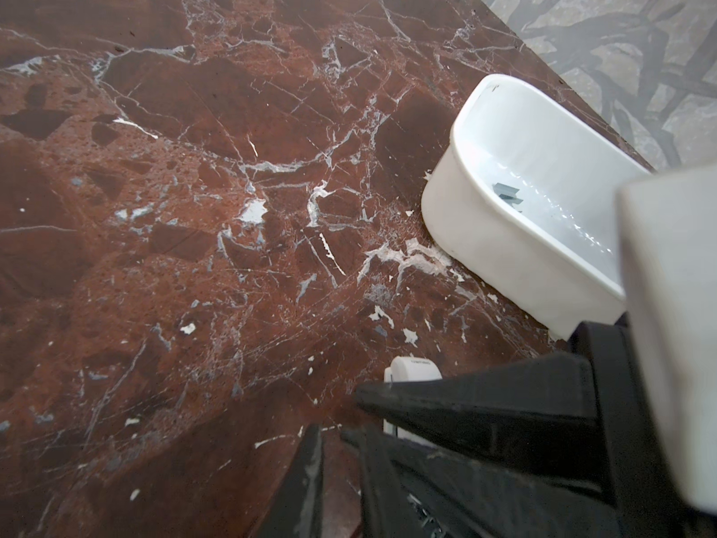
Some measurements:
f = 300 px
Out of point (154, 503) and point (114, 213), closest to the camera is point (154, 503).
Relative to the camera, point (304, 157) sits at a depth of 23 cm.
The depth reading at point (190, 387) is 14 cm.
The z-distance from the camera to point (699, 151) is 48 cm.
